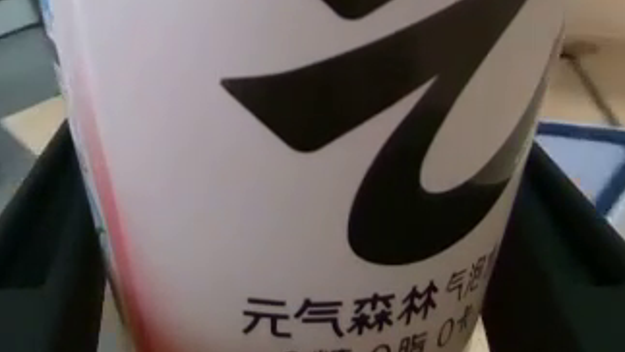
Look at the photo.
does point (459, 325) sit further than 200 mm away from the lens No
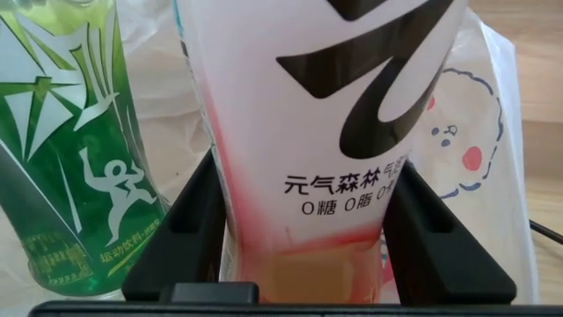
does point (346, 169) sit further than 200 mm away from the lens No
